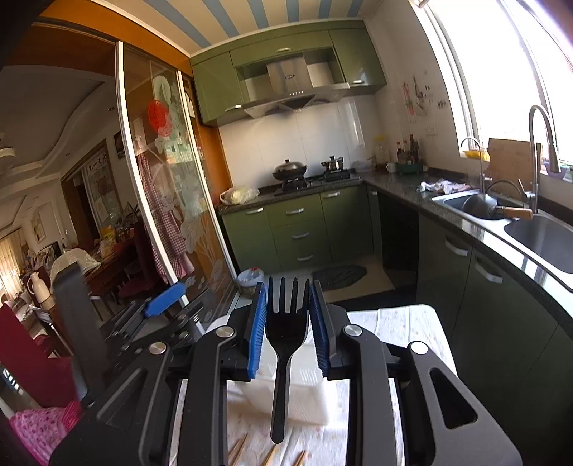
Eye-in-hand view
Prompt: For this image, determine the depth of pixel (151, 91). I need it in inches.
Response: The camera is 41.0 inches from pixel (151, 91).

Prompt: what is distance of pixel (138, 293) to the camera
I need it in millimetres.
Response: It's roughly 1580 millimetres from the lens.

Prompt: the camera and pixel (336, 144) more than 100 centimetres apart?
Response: yes

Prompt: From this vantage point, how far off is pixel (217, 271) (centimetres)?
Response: Roughly 171.3 centimetres from the viewpoint.

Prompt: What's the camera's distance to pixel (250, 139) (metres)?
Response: 2.172 metres from the camera.

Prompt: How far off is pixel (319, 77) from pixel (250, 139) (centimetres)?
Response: Straight line: 101.3 centimetres.

